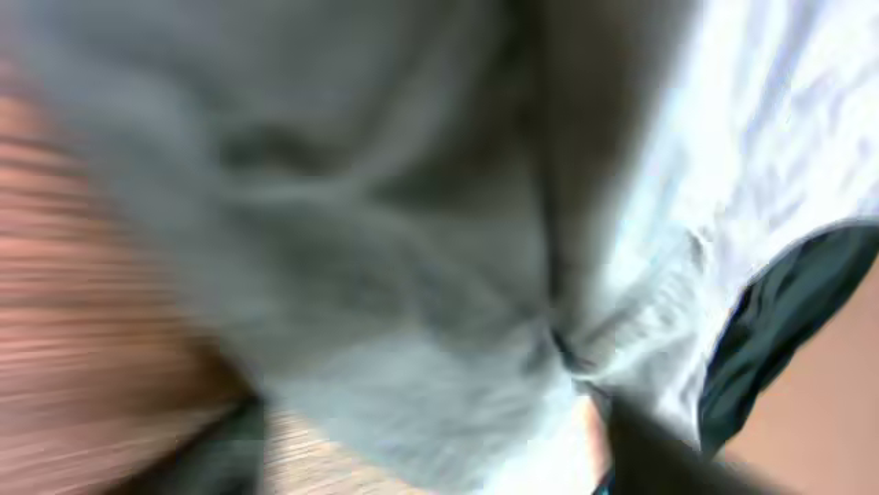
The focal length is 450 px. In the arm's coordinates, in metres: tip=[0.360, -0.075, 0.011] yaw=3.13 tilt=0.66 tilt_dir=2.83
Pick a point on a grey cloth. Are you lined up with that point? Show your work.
Grey cloth: pixel (431, 184)
Spot straight below the gripper: (382, 343)
Error right in the image ≈ 0.016 m
Error up in the image ≈ 0.038 m
Image right, in the arm's axes = (cos(yaw), sin(yaw)) = (cos(3.13), sin(3.13)) = (-1.000, 0.012)
Image up, in the arm's axes = (-sin(yaw), cos(yaw)) = (-0.012, -1.000)
Move = error right · image right + error up · image up = 0.016 · (-1.000, 0.012) + 0.038 · (-0.012, -1.000) = (-0.016, -0.038) m
Goal = tip + move = (0.360, -0.075) + (-0.016, -0.038) = (0.344, -0.113) m
Distance to move = √((-0.016)² + (-0.038)²) = 0.041 m
Lined up (within 0.02 m)? 0.041 ≥ 0.02, so no
